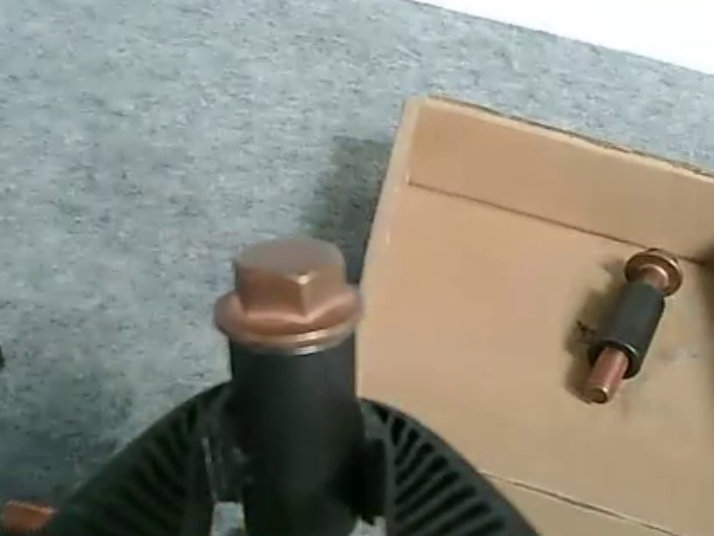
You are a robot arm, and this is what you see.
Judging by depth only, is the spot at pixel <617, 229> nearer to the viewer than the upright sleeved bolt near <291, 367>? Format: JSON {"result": false}
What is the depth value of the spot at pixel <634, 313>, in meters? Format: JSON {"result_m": 0.265}
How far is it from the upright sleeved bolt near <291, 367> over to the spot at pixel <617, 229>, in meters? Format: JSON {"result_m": 0.237}
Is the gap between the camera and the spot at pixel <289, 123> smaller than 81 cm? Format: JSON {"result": true}
